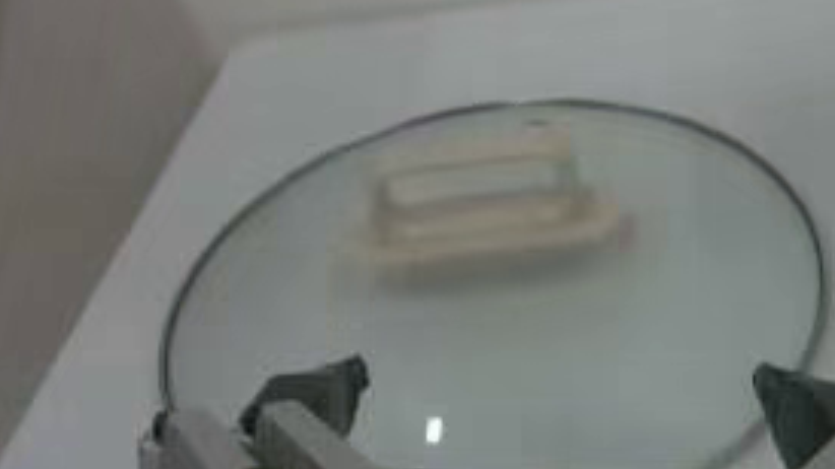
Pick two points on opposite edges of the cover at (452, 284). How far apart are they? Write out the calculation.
True span ≈ 28.1 cm
Edges: (185, 281), (822, 290)
Span in pixels = √((822 - 185)² + (290 - 281)²) = 637 px
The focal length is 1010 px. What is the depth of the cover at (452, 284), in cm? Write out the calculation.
Depth = focal length · true span / span in pixels = 1010 · 28.1 / 637 = 44.6 cm
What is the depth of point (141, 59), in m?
0.706
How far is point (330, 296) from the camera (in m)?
0.437
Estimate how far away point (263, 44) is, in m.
0.668
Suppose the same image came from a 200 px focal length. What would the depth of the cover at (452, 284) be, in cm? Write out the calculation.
Depth = focal length · true span / span in pixels = 200 · 28.1 / 637 = 8.8 cm
